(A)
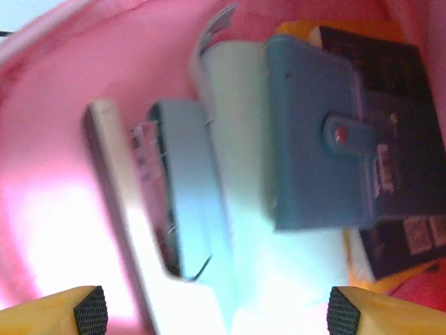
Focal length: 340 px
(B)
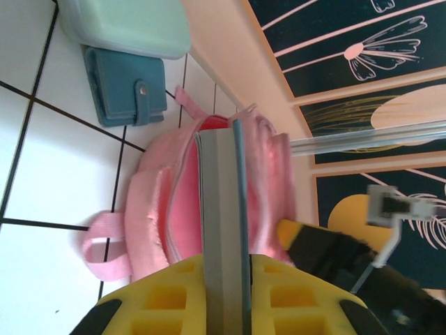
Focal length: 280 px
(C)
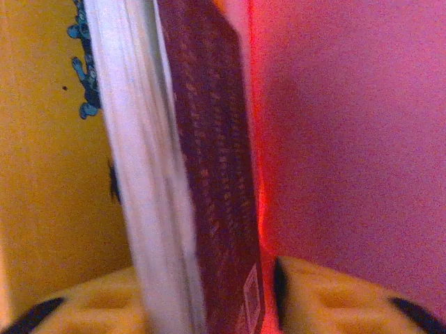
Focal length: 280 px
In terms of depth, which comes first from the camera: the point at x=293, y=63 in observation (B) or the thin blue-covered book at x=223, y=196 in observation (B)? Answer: the thin blue-covered book at x=223, y=196 in observation (B)
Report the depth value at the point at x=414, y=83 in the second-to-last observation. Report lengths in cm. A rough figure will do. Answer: approximately 58 centimeters
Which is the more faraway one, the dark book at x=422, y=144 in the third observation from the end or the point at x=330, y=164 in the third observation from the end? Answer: the dark book at x=422, y=144 in the third observation from the end
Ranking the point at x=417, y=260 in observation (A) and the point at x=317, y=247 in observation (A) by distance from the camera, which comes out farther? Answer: the point at x=417, y=260 in observation (A)
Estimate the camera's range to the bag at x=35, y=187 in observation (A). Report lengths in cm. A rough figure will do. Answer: approximately 20 centimeters
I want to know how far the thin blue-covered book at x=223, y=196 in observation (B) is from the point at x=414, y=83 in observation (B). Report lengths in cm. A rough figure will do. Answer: approximately 68 centimeters
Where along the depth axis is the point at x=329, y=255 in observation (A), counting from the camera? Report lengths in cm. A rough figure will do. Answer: approximately 21 centimeters
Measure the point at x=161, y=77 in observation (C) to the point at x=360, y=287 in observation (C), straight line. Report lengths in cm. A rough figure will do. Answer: approximately 7 centimeters
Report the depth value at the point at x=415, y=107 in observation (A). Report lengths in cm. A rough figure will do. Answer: approximately 26 centimeters
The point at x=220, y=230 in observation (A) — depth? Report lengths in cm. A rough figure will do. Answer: approximately 20 centimeters
